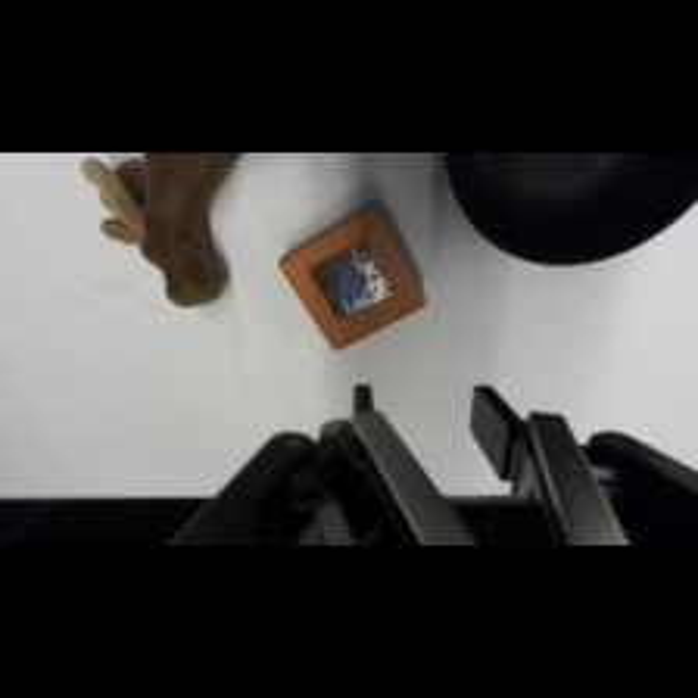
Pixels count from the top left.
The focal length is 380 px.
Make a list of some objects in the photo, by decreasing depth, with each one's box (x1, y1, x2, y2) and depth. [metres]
- black bowl: [446, 153, 698, 265], 0.304 m
- orange square box: [280, 206, 427, 349], 0.287 m
- brown moose plush toy: [81, 153, 240, 308], 0.276 m

